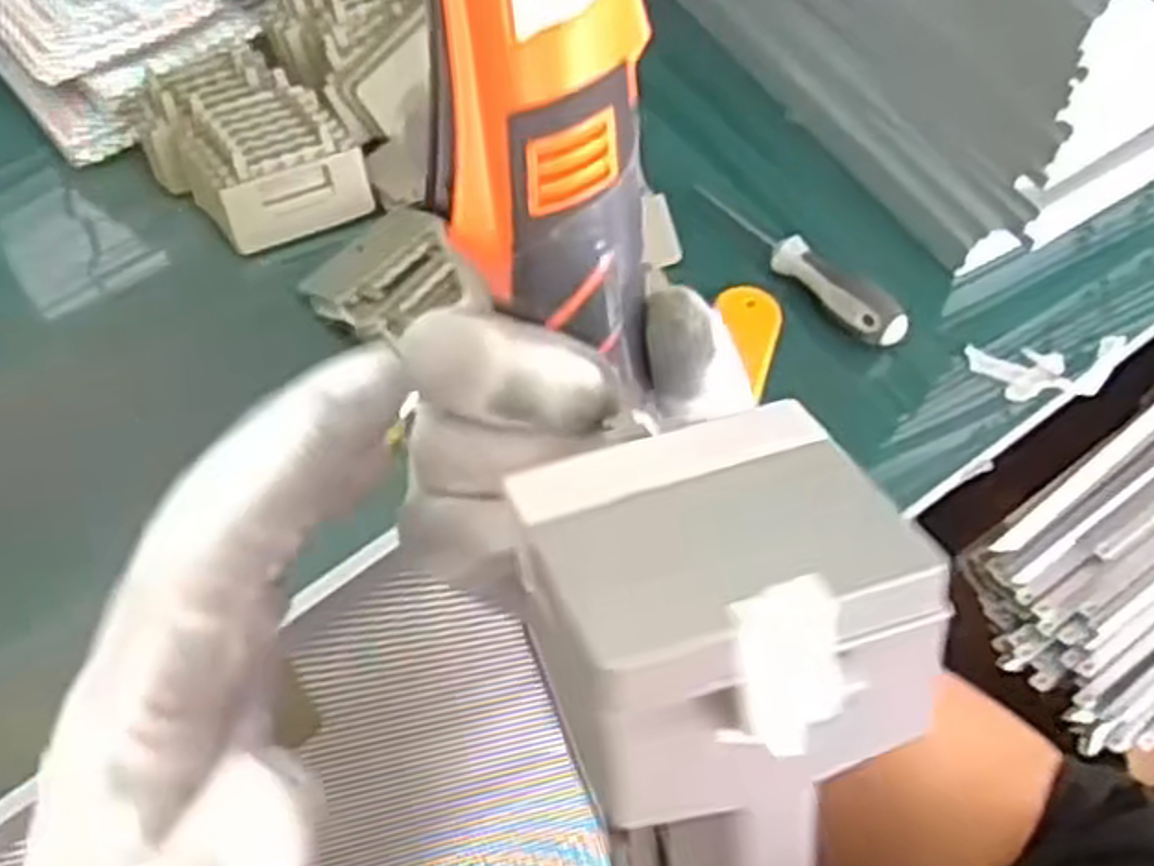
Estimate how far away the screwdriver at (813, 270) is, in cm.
70.9
